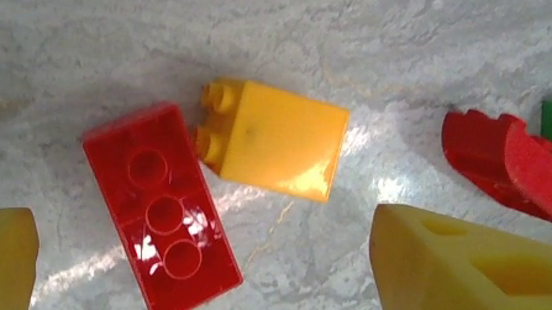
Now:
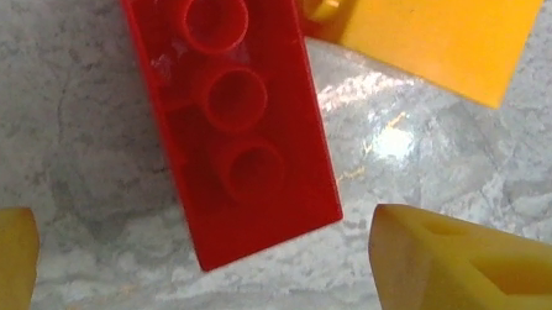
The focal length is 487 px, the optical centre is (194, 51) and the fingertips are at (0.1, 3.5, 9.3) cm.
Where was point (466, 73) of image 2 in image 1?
[303, 185]
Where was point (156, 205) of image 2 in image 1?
[128, 285]
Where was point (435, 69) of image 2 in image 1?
[283, 185]
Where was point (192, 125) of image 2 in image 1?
[140, 232]
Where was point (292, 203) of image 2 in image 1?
[209, 275]
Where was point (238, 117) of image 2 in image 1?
[167, 225]
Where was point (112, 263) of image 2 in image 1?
out of view
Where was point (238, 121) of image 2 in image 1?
[167, 227]
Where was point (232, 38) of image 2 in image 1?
[159, 178]
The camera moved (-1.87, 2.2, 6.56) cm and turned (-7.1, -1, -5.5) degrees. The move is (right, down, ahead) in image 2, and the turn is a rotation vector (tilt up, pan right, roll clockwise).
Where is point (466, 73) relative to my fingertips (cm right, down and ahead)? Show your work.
Match in image 1: (303, 185)
Lens distortion: small
Without the rotation = (303, 185) rotated by (7.1, 1, 5.5) degrees = (299, 132)
Parallax in x = 299 - 466 = -167 px
Pixels from centre = 299 - 194 = 105 px
Depth = (focal length * move right - pixels from centre * move ahead) / parallax = (487 * (-1.87) - 105 * 6.56) / (-167) = (-910.69 - 688.8) / (-167) = -1599.49 / (-167) = 9.6 cm
Right of the camera = (x - centre x) * depth / focal length = (466 - 194) * 9.6 / 487 = 5.4 cm
Down from the camera = (y - centre y) * depth / focal length = (73 - 51) * 9.6 / 487 = 0.4 cm
Offset = (right, down, depth) - fingertips = (5.4, 0.4, 9.6) - (0.1, 3.5, 9.3) = (5.3, -3.1, 0.3) cm
Would closing now pinch that exact spot? no
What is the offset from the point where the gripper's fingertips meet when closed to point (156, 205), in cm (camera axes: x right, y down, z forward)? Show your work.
Match in image 1: (128, 285)
Lens distortion: small
Without the rotation = (128, 285) rotated by (7.1, 1, 5.5) degrees = (121, 208)
Parallax in x = 121 - 156 = -35 px
Pixels from centre = 121 - 194 = -73 px
Depth = (focal length * move right - pixels from centre * move ahead) / parallax = (487 * (-1.87) - (-73) * 6.56) / (-35) = (-910.69 - (-478.88)) / (-35) = -431.81 / (-35) = 12.3 cm
Right of the camera = (x - centre x) * depth / focal length = (156 - 194) * 12.3 / 487 = -1.0 cm
Down from the camera = (y - centre y) * depth / focal length = (205 - 51) * 12.3 / 487 = 3.9 cm
Offset = (right, down, depth) - fingertips = (-1.0, 3.9, 12.3) - (0.1, 3.5, 9.3) = (-1.1, 0.4, 3.0) cm
Would closing now pinch that exact spot? no
